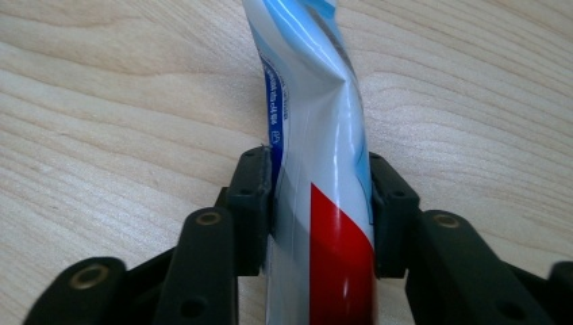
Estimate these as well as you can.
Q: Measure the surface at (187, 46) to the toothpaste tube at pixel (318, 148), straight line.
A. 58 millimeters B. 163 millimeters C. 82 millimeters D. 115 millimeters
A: C. 82 millimeters
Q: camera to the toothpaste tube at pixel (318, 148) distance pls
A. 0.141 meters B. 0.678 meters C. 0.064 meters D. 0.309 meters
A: C. 0.064 meters
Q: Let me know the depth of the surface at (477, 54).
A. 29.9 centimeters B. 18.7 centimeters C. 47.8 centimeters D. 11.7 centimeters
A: D. 11.7 centimeters
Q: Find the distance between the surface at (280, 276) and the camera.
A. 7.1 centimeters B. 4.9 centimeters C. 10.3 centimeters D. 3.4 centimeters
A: A. 7.1 centimeters
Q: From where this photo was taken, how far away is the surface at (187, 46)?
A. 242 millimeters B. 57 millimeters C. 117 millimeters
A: C. 117 millimeters
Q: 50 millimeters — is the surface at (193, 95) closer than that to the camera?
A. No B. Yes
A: A. No
